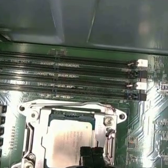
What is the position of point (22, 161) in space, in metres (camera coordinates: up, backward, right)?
(-0.069, -0.187, -0.055)

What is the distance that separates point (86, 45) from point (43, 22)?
2.19 inches

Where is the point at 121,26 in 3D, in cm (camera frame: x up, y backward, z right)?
(4.1, -14.8, 2.7)

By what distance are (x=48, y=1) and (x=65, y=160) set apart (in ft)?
0.44

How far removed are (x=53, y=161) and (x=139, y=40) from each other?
5.07 inches

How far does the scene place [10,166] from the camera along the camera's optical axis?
191 mm

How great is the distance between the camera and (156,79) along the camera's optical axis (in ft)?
0.68

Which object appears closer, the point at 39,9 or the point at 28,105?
the point at 39,9

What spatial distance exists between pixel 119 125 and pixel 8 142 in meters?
0.10

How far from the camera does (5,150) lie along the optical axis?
19.2 centimetres

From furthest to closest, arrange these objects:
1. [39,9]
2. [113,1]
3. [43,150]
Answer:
[43,150], [39,9], [113,1]

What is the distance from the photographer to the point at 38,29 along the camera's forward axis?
0.18 meters

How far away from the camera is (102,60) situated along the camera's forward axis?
0.20 meters

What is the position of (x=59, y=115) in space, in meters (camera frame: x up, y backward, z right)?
(-0.029, -0.194, -0.022)

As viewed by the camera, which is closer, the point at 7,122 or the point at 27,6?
the point at 27,6

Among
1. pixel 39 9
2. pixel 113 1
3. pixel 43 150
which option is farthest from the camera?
pixel 43 150

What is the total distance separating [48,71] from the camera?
198mm

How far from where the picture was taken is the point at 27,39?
0.20 meters

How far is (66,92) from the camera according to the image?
0.20 meters

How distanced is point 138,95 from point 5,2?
0.425ft

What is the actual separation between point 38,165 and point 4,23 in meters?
0.12

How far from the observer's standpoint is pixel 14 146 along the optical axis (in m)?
0.19

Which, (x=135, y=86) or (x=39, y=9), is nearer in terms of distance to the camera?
(x=39, y=9)
